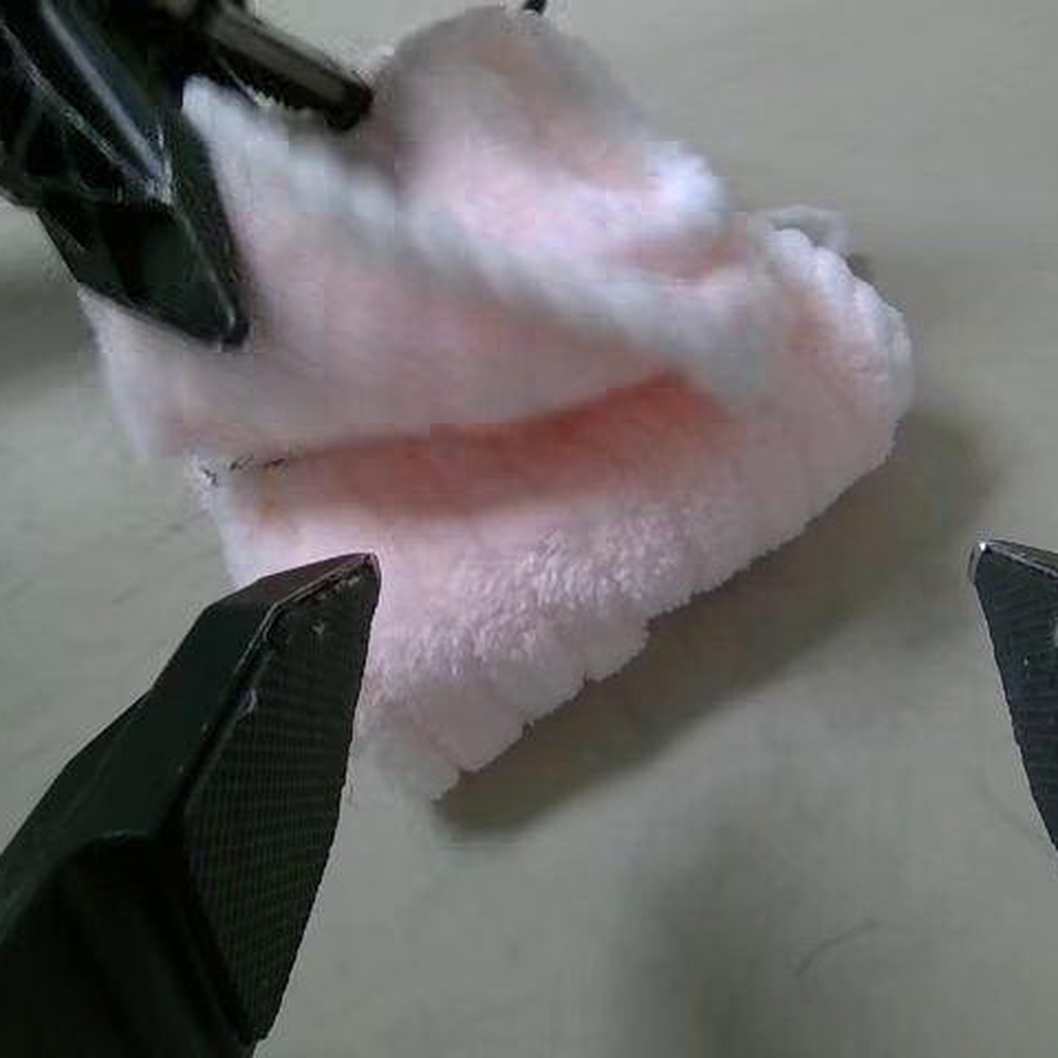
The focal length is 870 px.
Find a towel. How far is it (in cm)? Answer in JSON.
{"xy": [554, 380], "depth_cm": 13.1}
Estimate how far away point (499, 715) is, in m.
0.137
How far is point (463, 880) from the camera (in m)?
0.135
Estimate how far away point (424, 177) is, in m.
0.169
